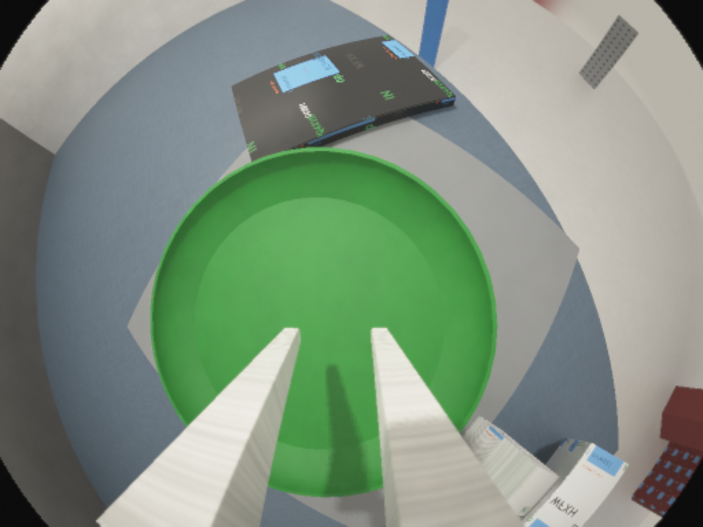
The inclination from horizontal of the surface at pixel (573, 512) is 47°.
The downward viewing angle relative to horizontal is 79°.
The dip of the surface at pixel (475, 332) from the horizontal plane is 50°.
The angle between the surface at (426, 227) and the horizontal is 39°.
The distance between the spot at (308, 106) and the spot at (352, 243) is 14 cm.
